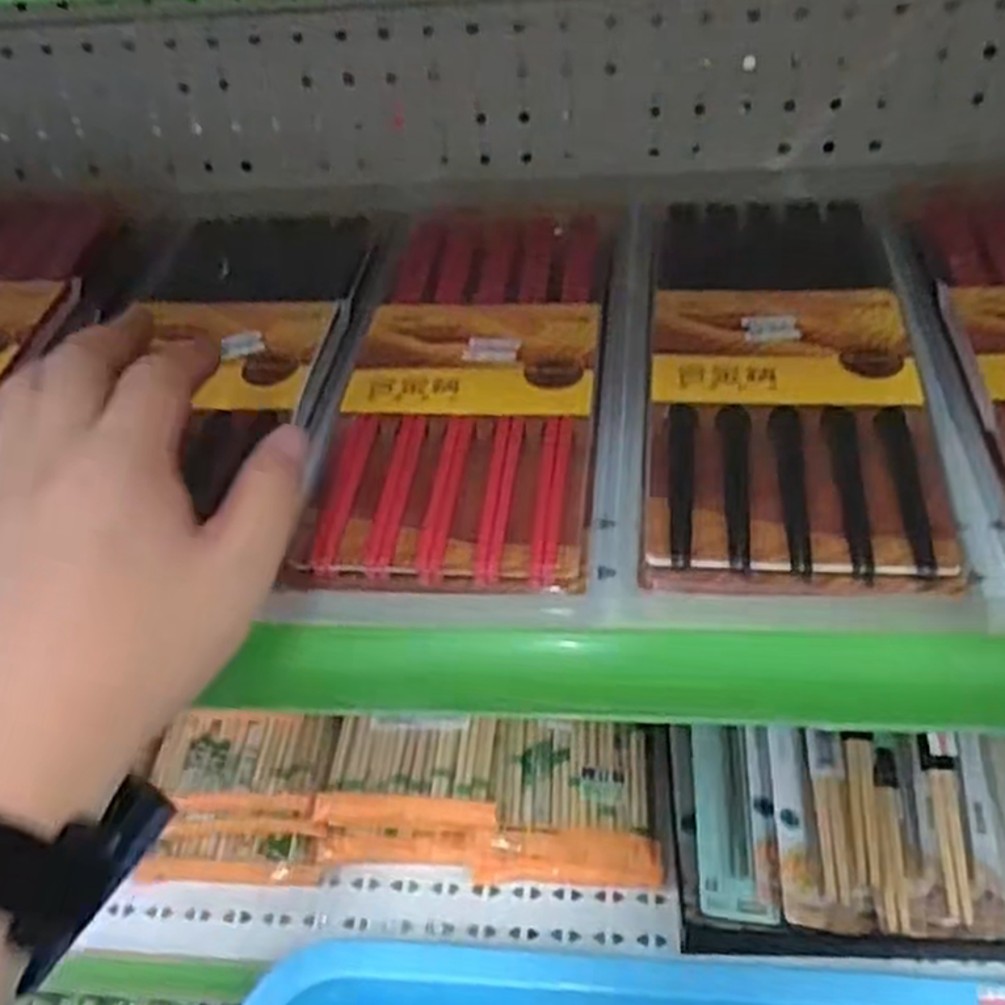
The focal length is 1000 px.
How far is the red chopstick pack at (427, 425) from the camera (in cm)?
43.0
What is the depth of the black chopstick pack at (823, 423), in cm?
41.0
